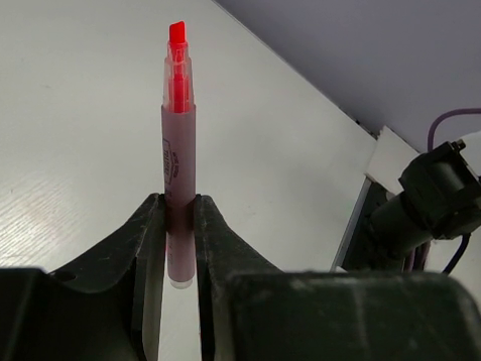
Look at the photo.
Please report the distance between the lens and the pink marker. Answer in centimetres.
around 11.8 centimeters
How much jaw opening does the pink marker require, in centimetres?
around 1.0 centimeters
